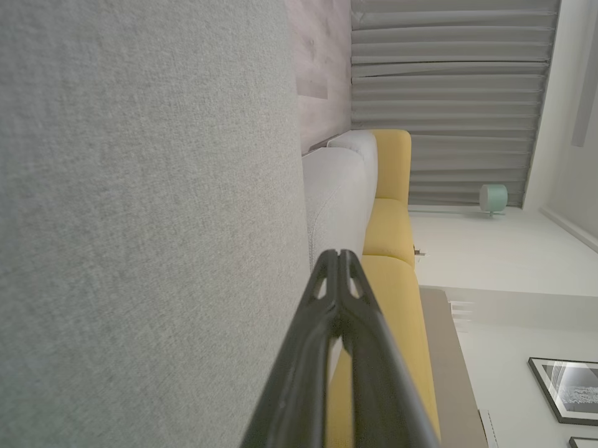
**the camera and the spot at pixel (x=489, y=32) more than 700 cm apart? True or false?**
False

